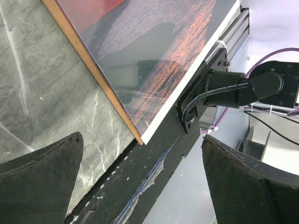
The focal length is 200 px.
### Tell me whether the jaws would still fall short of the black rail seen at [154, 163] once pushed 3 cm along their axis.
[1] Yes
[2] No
1

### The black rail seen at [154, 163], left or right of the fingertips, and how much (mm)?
right: 11 mm

